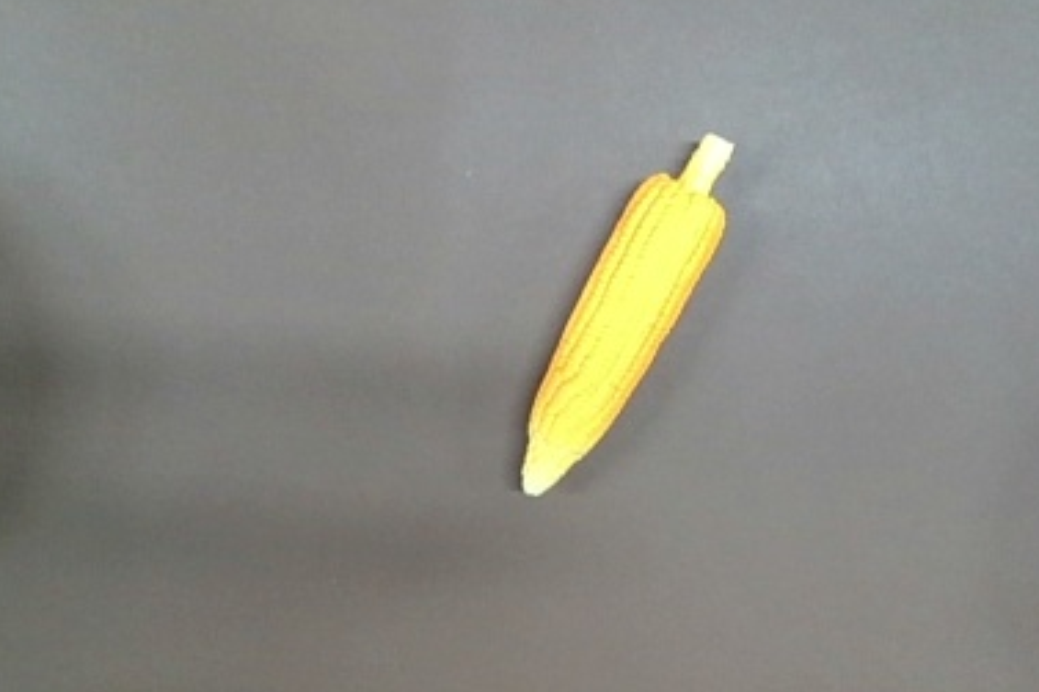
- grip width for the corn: 0.049 m
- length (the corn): 0.210 m
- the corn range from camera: 0.536 m
